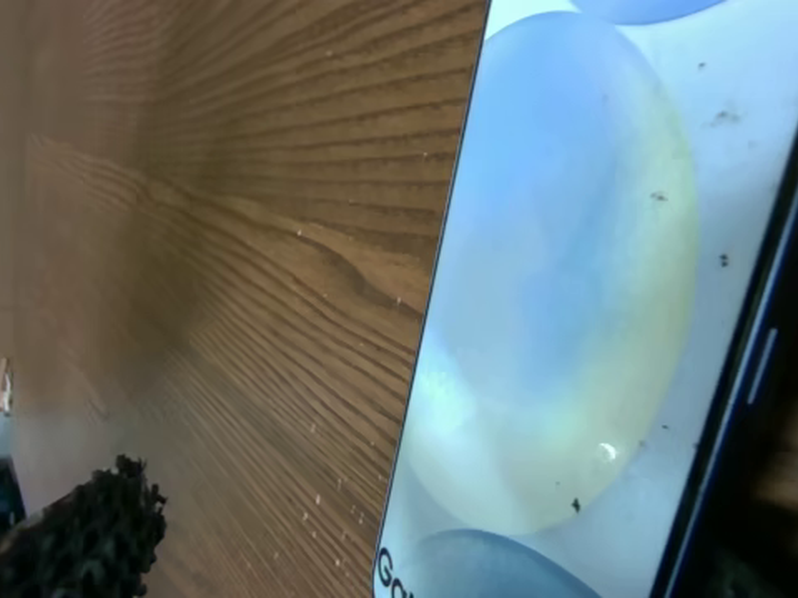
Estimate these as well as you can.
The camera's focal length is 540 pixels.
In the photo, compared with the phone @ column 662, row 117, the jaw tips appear lower.
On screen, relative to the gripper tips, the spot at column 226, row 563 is lower.
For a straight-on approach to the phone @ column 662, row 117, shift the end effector 1.7 inches to the right and 2.4 inches up.
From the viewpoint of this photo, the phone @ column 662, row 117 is 3.4 inches away.
